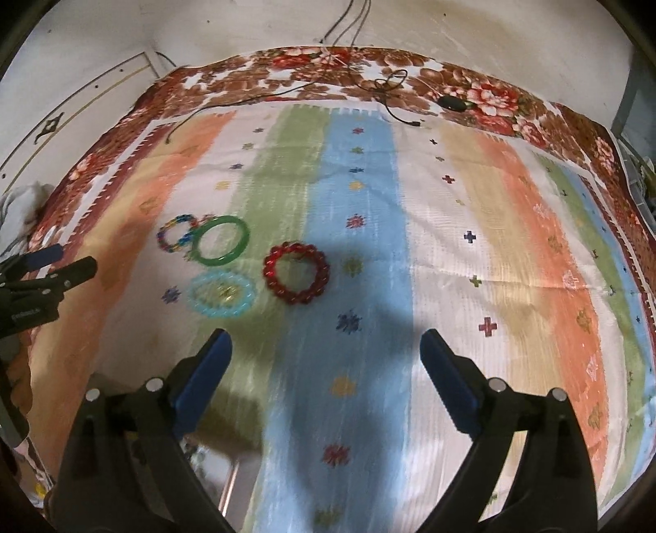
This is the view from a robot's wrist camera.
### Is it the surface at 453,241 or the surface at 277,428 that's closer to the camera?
The surface at 277,428

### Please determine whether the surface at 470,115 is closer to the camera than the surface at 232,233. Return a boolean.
False

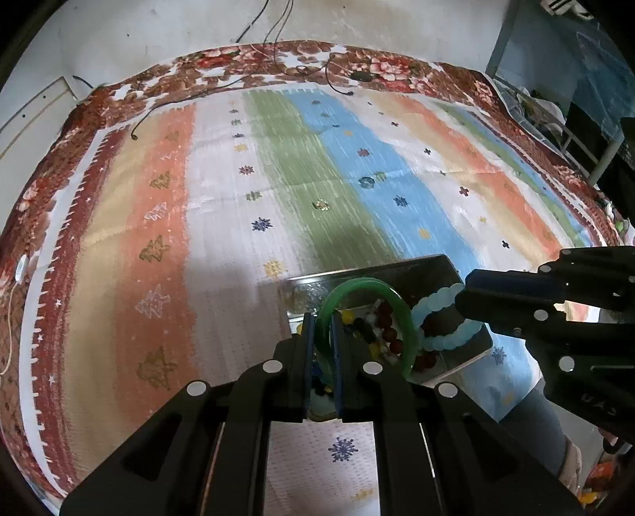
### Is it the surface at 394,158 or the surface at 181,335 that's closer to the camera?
The surface at 181,335

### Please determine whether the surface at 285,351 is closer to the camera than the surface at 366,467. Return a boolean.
True

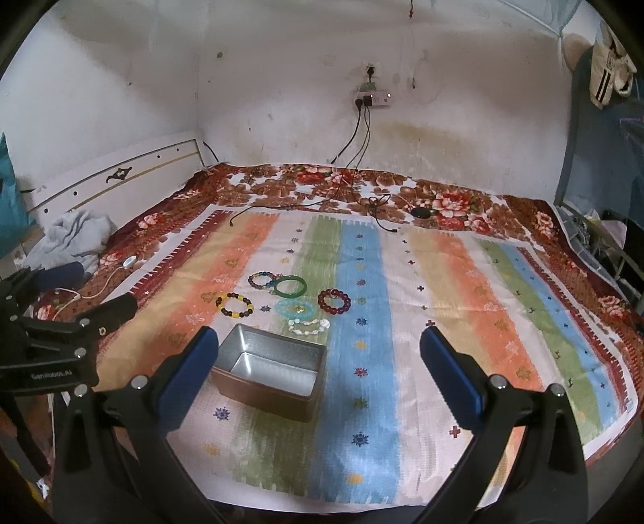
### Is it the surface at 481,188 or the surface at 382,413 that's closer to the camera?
The surface at 382,413

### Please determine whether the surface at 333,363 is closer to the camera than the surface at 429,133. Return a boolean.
True

